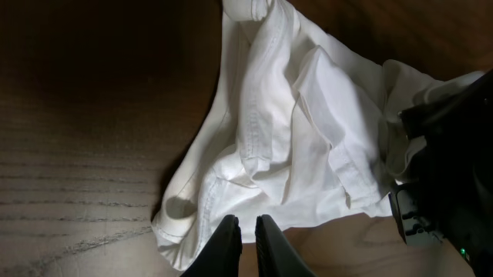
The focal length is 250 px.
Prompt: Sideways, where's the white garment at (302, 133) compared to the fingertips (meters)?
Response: 0.041 m right.

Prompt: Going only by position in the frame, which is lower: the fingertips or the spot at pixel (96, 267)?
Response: The spot at pixel (96, 267).

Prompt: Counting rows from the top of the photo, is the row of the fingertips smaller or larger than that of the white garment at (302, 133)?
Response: Larger.

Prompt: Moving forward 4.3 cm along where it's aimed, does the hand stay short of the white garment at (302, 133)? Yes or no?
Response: Yes.

